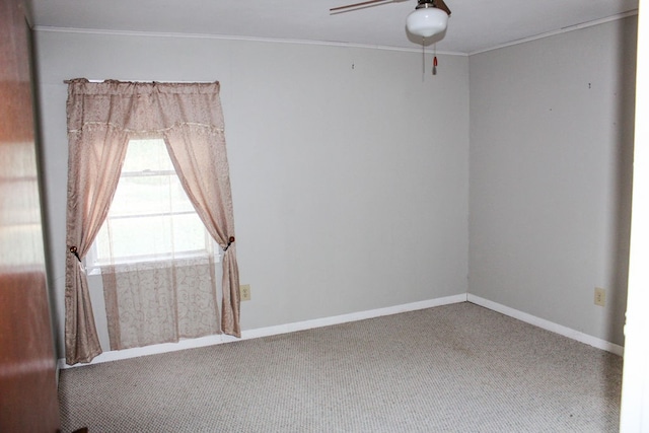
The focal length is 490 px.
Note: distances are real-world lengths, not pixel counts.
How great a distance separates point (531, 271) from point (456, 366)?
1.23 m

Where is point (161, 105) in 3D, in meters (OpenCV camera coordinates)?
(-1.15, -0.78, 3.44)

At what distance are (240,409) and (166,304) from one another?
112cm

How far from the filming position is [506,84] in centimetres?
413

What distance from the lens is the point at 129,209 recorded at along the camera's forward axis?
349cm

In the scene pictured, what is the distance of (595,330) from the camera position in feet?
11.6

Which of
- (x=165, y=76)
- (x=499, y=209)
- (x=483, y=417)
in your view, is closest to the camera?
(x=483, y=417)

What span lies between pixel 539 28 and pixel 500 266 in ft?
6.45

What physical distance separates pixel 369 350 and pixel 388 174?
1.53 meters

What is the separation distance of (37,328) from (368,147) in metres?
3.40

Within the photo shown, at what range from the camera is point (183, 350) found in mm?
3678

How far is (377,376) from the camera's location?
3180 millimetres

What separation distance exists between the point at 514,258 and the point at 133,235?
3.09 m

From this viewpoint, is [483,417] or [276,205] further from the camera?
[276,205]

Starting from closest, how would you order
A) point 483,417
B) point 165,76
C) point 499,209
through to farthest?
point 483,417
point 165,76
point 499,209

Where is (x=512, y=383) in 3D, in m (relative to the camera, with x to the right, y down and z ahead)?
(1.17, 1.04, 3.04)

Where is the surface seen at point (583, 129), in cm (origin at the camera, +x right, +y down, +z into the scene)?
(188, -63, 354)

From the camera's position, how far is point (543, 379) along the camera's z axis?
3.09 meters

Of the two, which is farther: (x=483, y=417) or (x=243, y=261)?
(x=243, y=261)

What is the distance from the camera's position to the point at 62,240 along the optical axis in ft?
10.9

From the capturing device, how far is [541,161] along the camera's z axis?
3891 mm

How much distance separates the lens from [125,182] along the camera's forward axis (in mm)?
3467

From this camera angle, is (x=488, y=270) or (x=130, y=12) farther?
(x=488, y=270)
